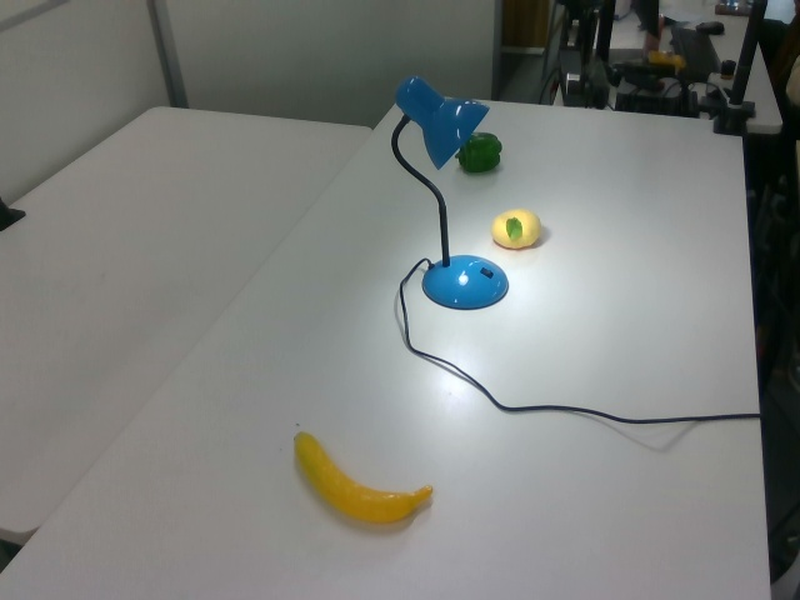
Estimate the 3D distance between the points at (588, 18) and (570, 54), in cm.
5.7
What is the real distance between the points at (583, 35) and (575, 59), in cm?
3.1
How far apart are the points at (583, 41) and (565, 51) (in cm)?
3.8
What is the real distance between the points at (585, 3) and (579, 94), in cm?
13.3
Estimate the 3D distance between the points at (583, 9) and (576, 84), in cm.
10.8
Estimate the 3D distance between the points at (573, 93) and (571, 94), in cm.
0.3
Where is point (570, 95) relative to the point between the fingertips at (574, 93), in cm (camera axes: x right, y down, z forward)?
-0.7, 0.6, -0.8
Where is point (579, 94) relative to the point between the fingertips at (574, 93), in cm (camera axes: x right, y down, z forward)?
0.4, 0.6, -1.4
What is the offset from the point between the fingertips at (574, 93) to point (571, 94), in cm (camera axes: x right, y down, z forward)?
-0.7, 0.6, -1.6
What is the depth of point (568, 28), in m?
0.968
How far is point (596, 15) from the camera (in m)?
0.996
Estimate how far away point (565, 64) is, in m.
0.997
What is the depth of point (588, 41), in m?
0.991
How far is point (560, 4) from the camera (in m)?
0.964
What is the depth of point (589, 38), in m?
0.988
